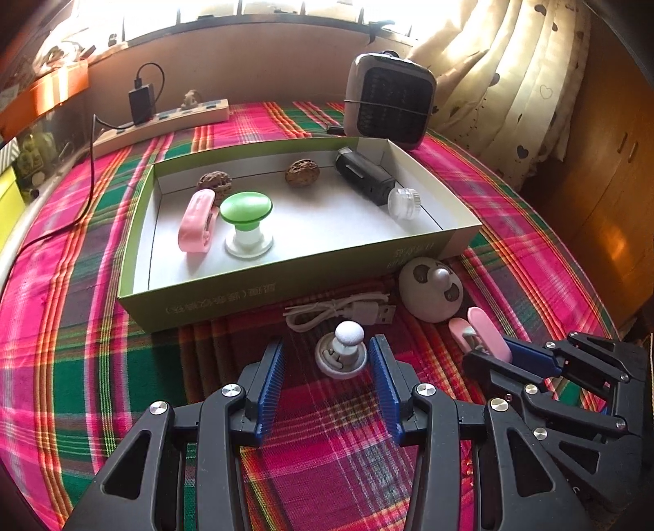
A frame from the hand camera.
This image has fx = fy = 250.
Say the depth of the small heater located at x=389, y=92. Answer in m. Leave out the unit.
0.243
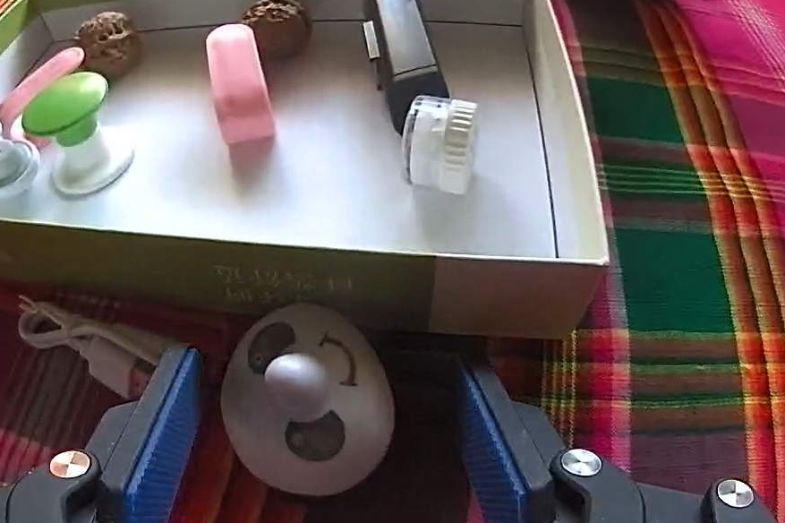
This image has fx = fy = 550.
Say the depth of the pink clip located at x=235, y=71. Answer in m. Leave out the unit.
0.177
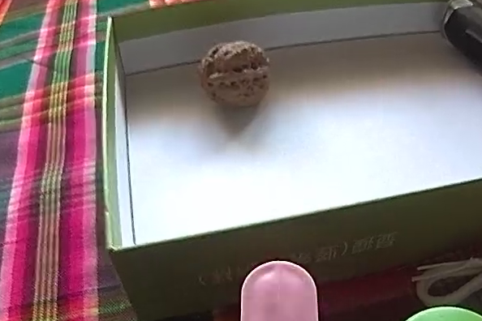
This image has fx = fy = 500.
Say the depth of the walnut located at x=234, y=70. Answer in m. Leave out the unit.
0.201
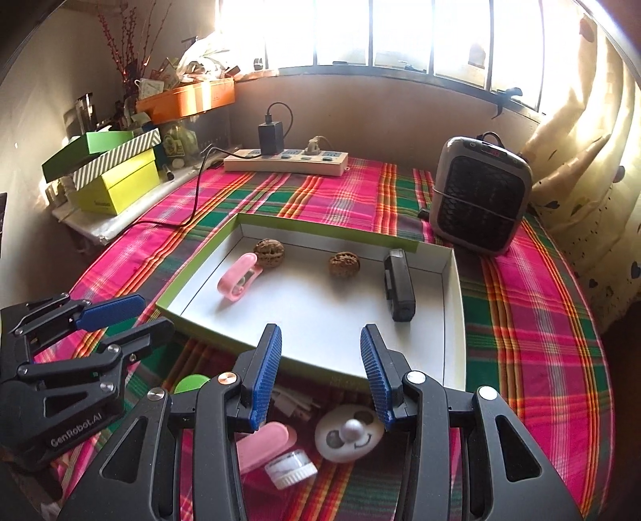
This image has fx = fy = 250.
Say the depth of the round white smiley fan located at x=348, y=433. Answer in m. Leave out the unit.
0.120
